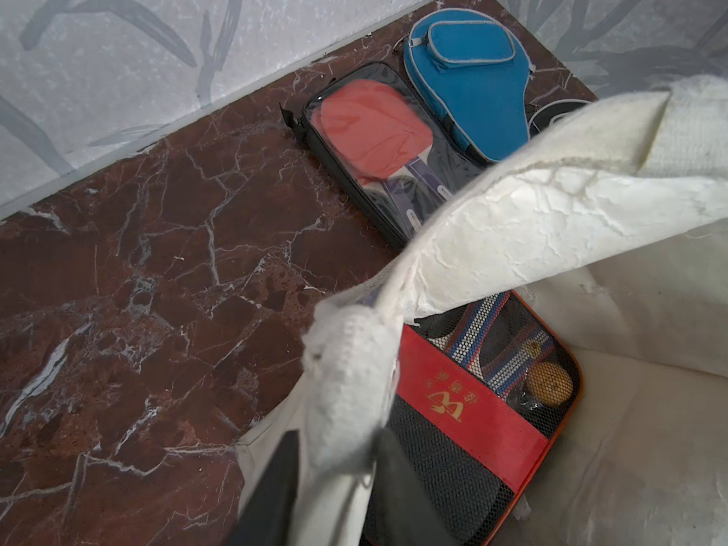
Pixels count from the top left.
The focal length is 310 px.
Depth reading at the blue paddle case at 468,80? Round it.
49 centimeters
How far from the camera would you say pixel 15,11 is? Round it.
25 centimeters
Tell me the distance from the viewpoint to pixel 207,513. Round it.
30 centimeters
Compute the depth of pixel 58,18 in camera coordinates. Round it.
27 centimeters
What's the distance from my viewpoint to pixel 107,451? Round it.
30 centimeters
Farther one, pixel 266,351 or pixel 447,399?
pixel 266,351
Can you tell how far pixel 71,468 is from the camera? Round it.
29 centimeters
